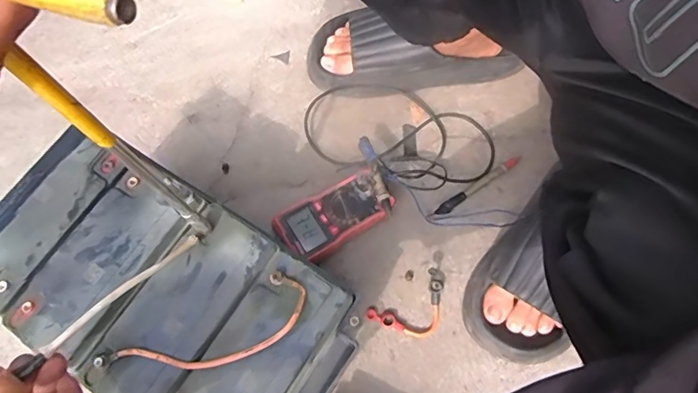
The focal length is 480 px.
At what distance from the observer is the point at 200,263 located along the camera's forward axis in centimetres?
40.3

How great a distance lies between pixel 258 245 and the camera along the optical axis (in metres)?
0.41

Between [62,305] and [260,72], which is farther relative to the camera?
[260,72]

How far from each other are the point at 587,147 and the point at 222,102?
0.47 meters

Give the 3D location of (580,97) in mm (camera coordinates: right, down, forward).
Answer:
(187, -80, 390)

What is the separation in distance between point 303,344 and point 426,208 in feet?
0.89

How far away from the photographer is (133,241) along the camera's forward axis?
0.41 metres

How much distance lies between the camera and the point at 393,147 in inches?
24.50

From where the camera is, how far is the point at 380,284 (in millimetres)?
564

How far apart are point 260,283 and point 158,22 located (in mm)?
474

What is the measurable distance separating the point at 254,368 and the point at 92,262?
162 millimetres

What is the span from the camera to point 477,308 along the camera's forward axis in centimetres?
53.2

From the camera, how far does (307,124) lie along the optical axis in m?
0.63

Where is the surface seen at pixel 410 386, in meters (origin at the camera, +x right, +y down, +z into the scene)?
(0.067, 0.209, 0.533)

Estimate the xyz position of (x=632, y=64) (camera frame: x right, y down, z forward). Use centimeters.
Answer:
(15.3, -7.1, 26.1)

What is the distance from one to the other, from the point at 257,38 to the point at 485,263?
42.9 cm

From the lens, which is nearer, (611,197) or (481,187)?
(611,197)

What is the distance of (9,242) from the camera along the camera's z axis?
409mm

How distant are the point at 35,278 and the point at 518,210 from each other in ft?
1.66

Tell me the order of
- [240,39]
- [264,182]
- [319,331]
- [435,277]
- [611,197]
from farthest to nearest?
[240,39] > [264,182] > [435,277] > [319,331] > [611,197]

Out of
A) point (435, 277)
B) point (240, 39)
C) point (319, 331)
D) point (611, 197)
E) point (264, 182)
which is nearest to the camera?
point (611, 197)

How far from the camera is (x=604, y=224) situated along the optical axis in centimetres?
24.9

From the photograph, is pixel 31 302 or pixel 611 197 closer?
pixel 611 197
